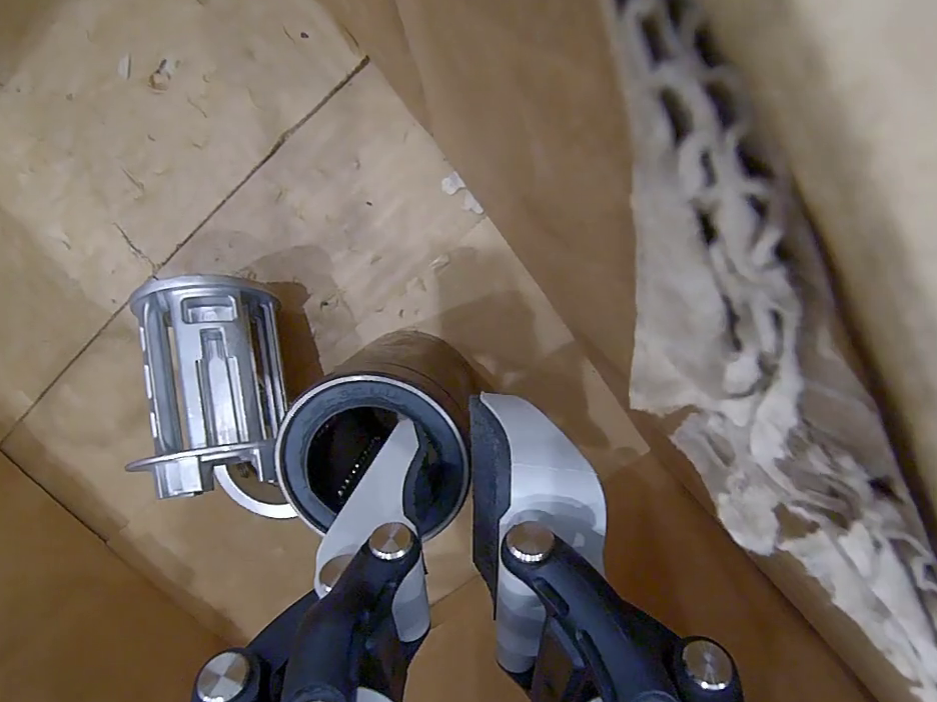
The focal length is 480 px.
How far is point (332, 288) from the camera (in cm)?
17.9
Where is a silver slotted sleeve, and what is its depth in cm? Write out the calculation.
Pixel: (205, 385)
Opposite edges: (212, 275), (212, 488)
Span in pixels = 488 − 275 = 213 px
True span ≈ 6.6 cm
Distance from the camera = focal length × true span ÷ span in pixels = 480 × 6.6 ÷ 213 = 14.9 cm
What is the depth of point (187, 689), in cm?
20.3
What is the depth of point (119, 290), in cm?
17.5
